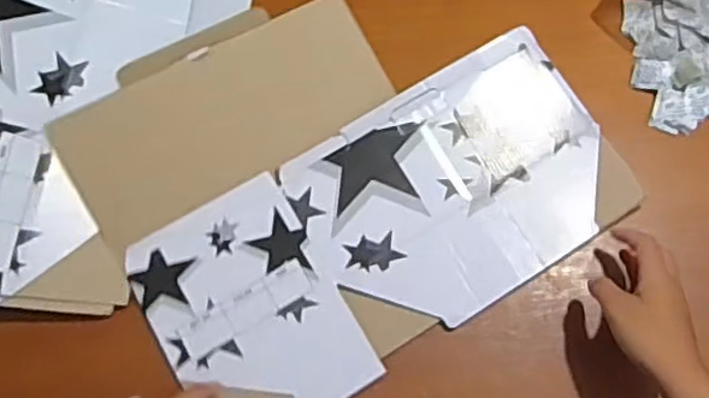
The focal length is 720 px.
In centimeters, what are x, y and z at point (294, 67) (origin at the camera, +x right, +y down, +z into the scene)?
(-5.4, -12.2, 67.7)

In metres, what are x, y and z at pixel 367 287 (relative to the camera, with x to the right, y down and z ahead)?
(0.013, 0.075, 0.625)

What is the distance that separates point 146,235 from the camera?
65.7 centimetres

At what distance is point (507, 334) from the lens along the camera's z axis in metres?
0.61

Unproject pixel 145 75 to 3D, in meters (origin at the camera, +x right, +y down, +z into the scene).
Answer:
(-0.179, -0.110, 0.658)

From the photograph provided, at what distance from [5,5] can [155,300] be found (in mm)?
279

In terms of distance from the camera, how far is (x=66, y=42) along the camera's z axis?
0.67 m

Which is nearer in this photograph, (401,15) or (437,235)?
(437,235)

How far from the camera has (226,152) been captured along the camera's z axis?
67.8 centimetres

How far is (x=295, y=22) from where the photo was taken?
673 mm

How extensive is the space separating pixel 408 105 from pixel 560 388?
279mm

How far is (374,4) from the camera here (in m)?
0.72

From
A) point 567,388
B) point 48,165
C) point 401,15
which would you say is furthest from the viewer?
point 401,15

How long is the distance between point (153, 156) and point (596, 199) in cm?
39.3

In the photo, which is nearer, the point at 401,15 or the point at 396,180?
the point at 396,180

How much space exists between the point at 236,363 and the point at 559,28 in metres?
0.43

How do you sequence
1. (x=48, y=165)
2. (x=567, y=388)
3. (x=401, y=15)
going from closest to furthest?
(x=567, y=388) < (x=48, y=165) < (x=401, y=15)

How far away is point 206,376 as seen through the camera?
0.62 m

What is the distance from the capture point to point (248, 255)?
63.9 cm

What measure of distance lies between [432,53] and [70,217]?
13.77 inches

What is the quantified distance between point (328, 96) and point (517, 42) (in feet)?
0.61

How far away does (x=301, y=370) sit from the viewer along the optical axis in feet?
2.00
